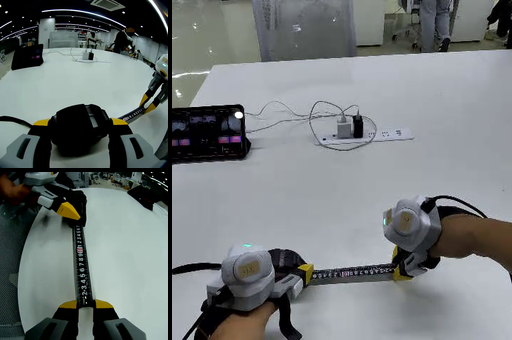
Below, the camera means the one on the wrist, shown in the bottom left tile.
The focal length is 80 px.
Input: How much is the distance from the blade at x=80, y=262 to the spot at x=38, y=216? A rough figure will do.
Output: 10 inches.
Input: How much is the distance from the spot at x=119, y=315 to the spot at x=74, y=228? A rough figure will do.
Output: 8 inches.
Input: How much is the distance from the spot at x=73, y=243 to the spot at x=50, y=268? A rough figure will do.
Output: 3 inches.
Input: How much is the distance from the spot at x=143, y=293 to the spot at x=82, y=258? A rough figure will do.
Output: 6 inches.
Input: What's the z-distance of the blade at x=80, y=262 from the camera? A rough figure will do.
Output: 5 inches.
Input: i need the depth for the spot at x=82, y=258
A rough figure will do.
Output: 5 inches.
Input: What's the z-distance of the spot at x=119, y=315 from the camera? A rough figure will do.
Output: 4 inches.
